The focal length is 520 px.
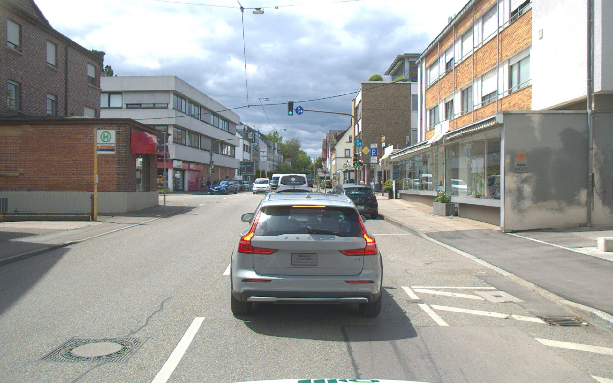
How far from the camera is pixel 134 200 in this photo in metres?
24.9

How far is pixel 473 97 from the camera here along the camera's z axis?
2589cm

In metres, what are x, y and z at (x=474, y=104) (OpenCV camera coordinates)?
(8.27, -4.04, 26.14)

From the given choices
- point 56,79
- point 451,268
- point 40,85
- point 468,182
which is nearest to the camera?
point 451,268

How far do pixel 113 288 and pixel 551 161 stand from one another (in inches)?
499

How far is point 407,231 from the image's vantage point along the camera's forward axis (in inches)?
667

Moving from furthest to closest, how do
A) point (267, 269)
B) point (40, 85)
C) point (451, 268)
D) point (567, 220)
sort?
point (40, 85) > point (567, 220) > point (451, 268) > point (267, 269)

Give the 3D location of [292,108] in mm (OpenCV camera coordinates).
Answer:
(-1349, -5303, 36018)

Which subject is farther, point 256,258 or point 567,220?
point 567,220

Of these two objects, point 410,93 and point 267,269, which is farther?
point 410,93

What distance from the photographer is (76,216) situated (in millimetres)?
20388

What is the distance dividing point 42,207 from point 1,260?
1459 centimetres

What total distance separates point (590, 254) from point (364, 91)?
43.7 m

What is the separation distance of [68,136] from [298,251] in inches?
855

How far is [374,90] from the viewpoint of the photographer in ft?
175

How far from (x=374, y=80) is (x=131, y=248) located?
44108 mm

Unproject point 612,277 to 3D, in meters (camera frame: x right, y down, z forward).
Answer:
(5.03, 1.42, 8.61)

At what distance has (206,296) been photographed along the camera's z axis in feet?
24.3

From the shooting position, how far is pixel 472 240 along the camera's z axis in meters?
14.0

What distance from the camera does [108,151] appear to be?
2044 centimetres

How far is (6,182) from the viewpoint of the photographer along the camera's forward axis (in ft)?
79.0

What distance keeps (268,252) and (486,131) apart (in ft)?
43.4

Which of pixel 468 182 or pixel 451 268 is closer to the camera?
pixel 451 268
